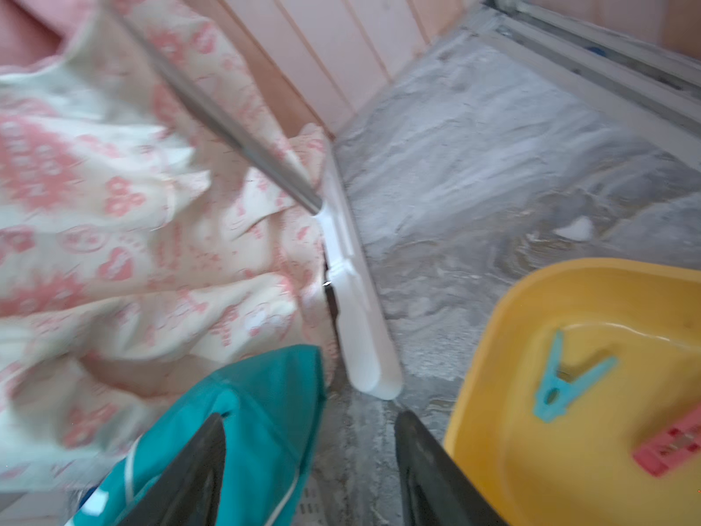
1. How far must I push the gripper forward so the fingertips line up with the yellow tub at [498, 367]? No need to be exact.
8 centimetres
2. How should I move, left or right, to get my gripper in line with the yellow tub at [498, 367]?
Right
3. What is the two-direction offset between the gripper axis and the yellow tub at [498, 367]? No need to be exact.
Right: 12 centimetres, then down: 6 centimetres
